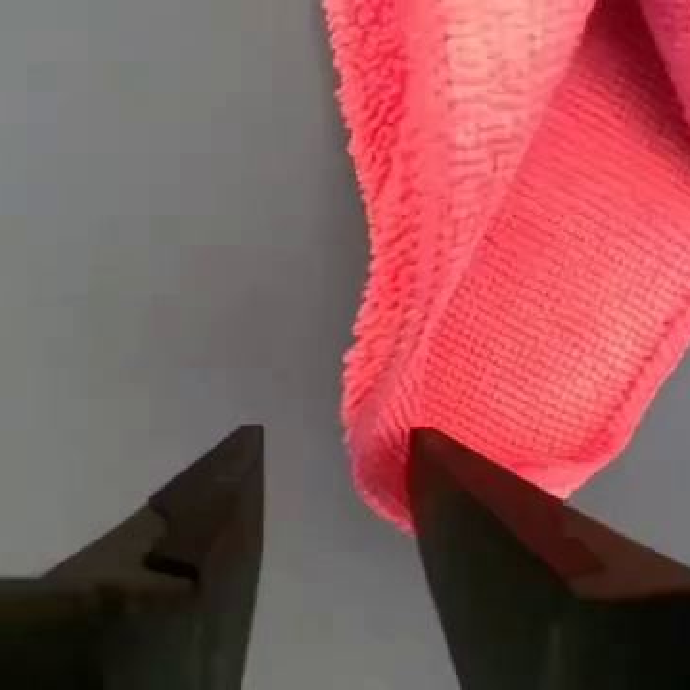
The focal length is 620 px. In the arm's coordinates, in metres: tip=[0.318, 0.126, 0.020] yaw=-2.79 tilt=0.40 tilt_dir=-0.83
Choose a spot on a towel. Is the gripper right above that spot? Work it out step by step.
Towel: pixel (589, 135)
Going straight down, the gripper lands at: (333, 451)
Gap right in the image ≈ 0.049 m
Gap up in the image ≈ 0.060 m
Image right, in the arm's axes = (cos(yaw), sin(yaw)) = (cos(-2.79), sin(-2.79)) = (-0.939, -0.344)
Image up, in the arm's axes = (-sin(yaw), cos(yaw)) = (0.344, -0.939)
Move = gap right · image right + gap up · image up = 0.049 · (-0.939, -0.344) + 0.060 · (0.344, -0.939) = (-0.025, -0.073) m
New position = tip + move = (0.318, 0.126) + (-0.025, -0.073) = (0.293, 0.053) m
Length of the move = √((-0.025)² + (-0.073)²) = 0.077 m
Lined up (within 0.02 m)? 0.077 ≥ 0.02, so no
